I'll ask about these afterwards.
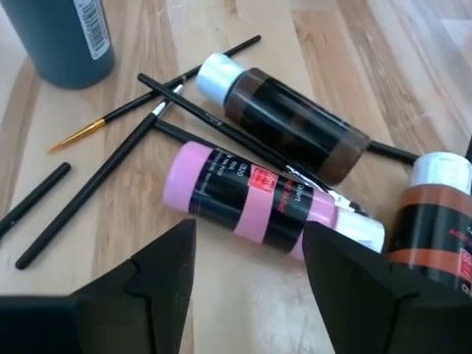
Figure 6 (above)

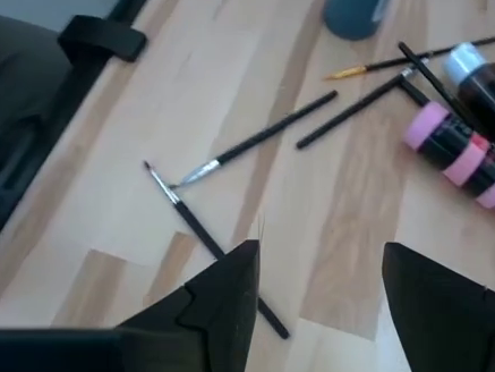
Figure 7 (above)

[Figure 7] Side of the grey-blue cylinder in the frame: right.
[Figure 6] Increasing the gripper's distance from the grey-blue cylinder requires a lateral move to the right.
